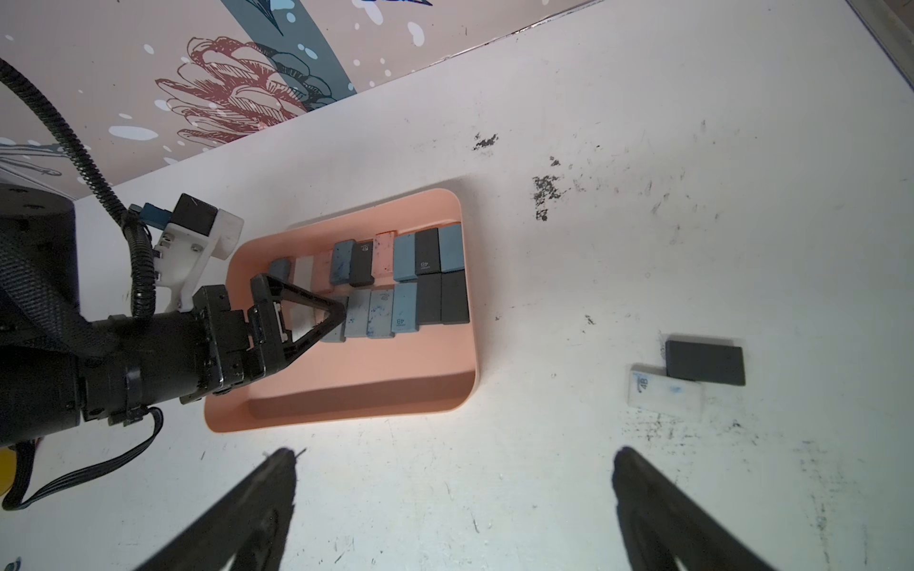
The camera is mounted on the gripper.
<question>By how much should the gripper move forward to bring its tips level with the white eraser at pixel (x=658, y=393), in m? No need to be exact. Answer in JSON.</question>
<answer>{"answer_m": 0.11}</answer>
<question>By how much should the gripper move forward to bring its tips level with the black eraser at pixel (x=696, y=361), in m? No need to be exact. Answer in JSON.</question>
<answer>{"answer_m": 0.12}</answer>
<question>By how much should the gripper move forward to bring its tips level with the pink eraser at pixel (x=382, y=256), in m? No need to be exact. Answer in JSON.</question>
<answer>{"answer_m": 0.25}</answer>
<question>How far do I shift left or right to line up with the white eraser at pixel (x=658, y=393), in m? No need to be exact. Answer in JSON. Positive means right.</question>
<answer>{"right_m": 0.15}</answer>
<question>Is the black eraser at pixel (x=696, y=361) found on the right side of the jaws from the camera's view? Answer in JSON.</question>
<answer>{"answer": true}</answer>
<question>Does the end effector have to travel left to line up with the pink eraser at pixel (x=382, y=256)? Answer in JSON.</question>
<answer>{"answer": true}</answer>
